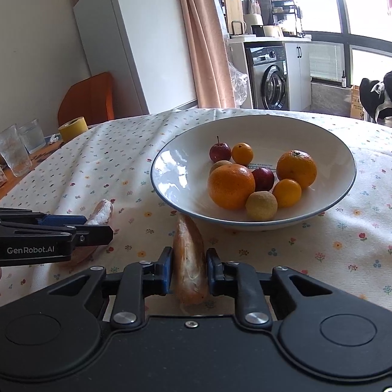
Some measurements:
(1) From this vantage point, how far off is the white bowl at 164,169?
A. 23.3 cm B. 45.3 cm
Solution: A
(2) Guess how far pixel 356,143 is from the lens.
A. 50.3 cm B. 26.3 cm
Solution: B
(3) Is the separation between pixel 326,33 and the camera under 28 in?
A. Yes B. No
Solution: B
